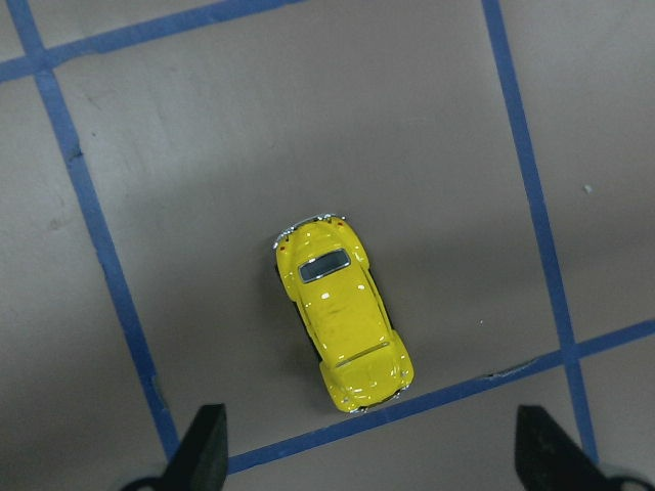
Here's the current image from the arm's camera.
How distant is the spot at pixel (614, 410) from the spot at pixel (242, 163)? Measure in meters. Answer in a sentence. Taking depth into account, the spot at pixel (242, 163) and the spot at pixel (614, 410) are 0.276 meters apart.
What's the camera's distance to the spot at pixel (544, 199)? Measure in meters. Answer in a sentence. Judging by eye, the spot at pixel (544, 199) is 0.279 meters from the camera.
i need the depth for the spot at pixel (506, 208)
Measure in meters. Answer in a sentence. The spot at pixel (506, 208) has a depth from the camera of 0.277 meters.
